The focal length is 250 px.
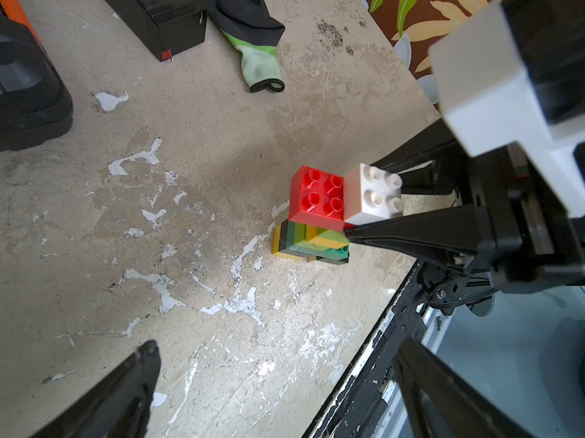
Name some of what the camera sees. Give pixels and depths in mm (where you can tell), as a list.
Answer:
- giraffe (315, 227)
- red head brick (317, 197): 160 mm
- white brick (372, 195): 149 mm

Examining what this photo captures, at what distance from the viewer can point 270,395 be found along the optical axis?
0.808 ft

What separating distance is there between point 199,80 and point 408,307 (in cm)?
39.8

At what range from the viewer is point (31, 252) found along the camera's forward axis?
19.3 cm

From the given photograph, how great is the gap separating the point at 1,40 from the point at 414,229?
28.9 centimetres

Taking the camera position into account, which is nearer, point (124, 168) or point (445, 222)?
point (445, 222)

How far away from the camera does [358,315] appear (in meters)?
0.317

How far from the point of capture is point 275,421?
0.796 feet

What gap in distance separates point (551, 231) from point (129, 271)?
0.288 m

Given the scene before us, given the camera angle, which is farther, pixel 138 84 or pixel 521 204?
pixel 138 84

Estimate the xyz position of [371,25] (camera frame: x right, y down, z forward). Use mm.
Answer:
(165, -383, 518)

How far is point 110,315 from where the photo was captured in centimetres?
20.6

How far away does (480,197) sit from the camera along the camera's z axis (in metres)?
0.131

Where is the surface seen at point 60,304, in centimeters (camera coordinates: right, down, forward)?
(-18.8, 6.5, 19.3)

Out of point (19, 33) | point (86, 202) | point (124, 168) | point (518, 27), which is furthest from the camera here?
point (124, 168)

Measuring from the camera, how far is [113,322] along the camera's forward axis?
20.5 cm

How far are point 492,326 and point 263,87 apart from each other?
0.507 m

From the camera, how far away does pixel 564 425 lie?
434 millimetres
